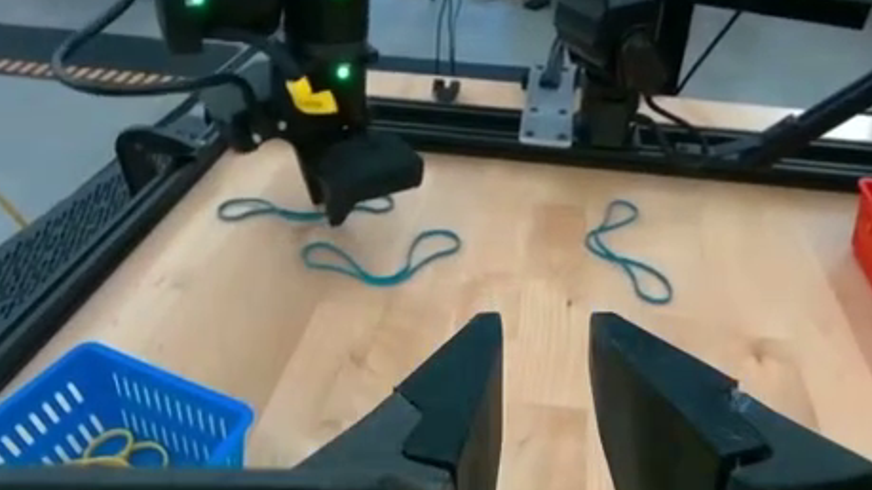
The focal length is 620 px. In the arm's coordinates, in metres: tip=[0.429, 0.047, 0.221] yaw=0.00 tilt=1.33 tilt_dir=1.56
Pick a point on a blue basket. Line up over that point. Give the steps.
Blue basket: at (99, 392)
Spot straight below the gripper: below the picture
Error right in the picture ≈ -0.214 m
Error up in the picture ≈ 0.144 m
Picture right, in the arm's axes = (cos(yaw), sin(yaw)) = (cos(0.00), sin(0.00)) = (1.000, 0.000)
Picture up, in the arm's axes = (-sin(yaw), cos(yaw)) = (0.000, 1.000)
Move = error right * picture right + error up * picture up = -0.214 * (1.000, 0.000) + 0.144 * (0.000, 1.000) = (-0.214, 0.144) m
Goal = tip + move = (0.429, 0.047) + (-0.214, 0.144) = (0.215, 0.191) m
Length of the move = sqrt((-0.214)^2 + 0.144^2) = 0.258 m
Lined up to begin with (within 0.02 m)? 0.258 >= 0.02, so no
